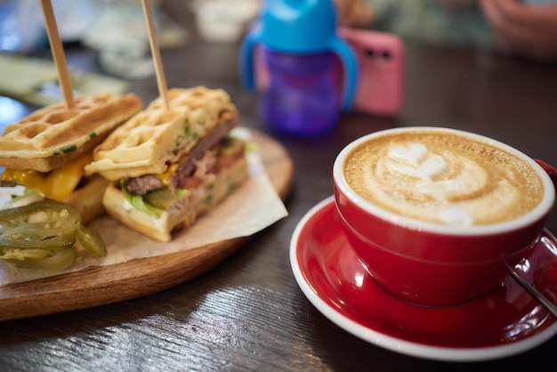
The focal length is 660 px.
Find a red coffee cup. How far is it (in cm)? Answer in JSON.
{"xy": [459, 225], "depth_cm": 29.8}
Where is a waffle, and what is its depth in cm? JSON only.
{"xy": [162, 133], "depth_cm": 38.9}
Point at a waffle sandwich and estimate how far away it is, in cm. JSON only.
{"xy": [171, 161], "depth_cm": 40.3}
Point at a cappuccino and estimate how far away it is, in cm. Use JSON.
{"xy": [443, 177], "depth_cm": 32.7}
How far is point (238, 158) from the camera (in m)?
0.455
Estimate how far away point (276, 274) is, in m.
0.370
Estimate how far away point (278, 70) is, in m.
0.524
